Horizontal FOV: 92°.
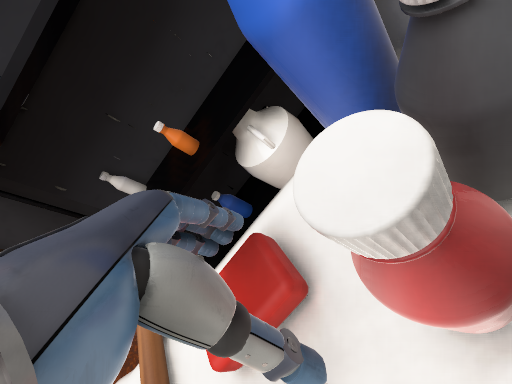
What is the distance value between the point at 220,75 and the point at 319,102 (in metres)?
0.888

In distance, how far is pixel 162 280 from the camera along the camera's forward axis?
72 millimetres

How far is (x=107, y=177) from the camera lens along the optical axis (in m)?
0.915

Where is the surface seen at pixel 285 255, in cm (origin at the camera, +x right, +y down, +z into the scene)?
(2.3, 4.9, 19.2)

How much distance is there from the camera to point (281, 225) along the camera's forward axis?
217 millimetres

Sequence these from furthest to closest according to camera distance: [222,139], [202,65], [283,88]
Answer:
1. [283,88]
2. [202,65]
3. [222,139]

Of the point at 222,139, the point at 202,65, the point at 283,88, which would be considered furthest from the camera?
the point at 283,88

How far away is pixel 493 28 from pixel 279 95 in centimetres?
108.2

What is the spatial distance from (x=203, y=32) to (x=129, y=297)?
0.970m

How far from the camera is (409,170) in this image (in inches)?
1.38

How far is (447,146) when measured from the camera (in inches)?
3.80

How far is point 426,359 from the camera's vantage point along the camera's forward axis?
0.401 feet

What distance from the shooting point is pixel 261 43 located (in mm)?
123

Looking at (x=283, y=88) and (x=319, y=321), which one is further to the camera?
(x=283, y=88)

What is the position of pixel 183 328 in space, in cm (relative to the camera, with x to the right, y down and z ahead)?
(-2.2, 4.1, 7.5)

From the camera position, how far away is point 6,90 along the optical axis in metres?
0.497

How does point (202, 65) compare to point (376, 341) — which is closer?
point (376, 341)

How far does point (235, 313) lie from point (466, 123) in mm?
101

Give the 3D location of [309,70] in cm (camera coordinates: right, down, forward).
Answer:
(2.8, -6.3, 12.9)

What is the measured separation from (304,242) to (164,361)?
18.5 centimetres

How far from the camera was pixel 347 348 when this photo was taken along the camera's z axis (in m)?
0.147

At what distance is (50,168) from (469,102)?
43.10 inches

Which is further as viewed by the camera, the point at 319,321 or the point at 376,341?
the point at 319,321
